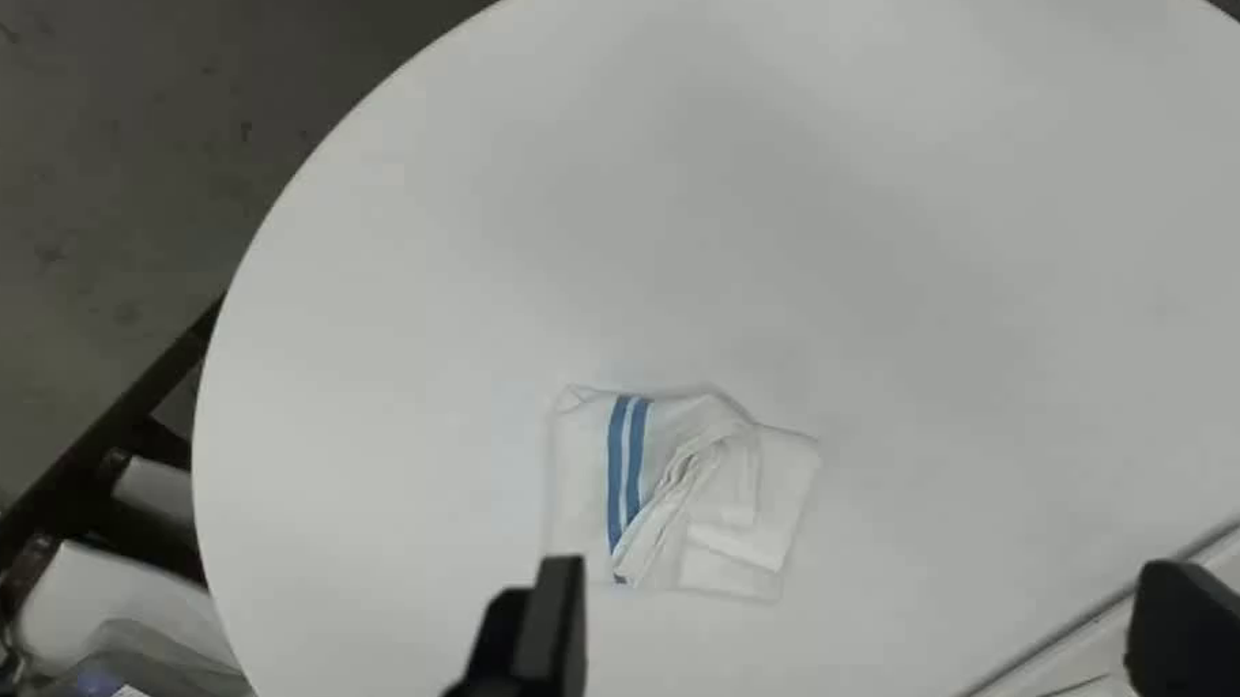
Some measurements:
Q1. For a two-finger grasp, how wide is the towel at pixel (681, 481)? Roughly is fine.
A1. Approx. 7 in

